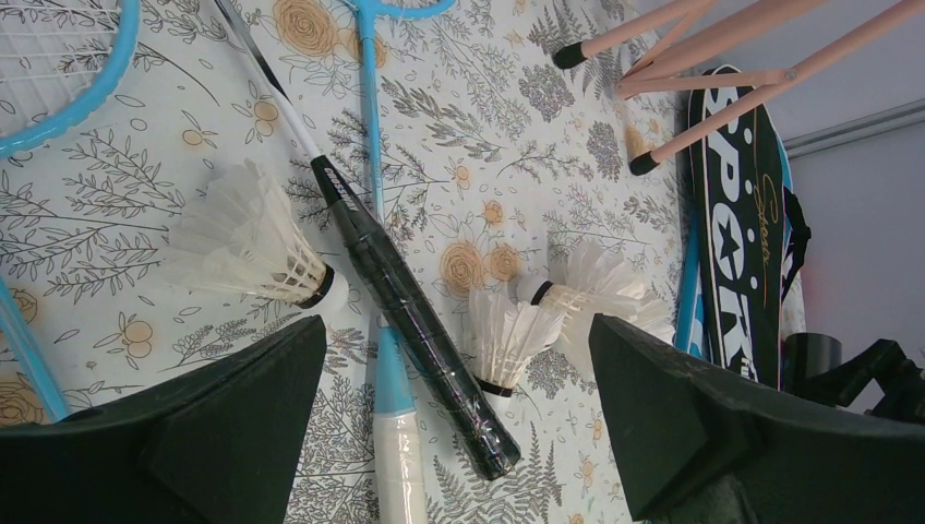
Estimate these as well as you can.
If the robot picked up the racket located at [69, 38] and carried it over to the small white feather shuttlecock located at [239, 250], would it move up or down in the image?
down
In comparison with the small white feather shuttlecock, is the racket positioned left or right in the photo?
left
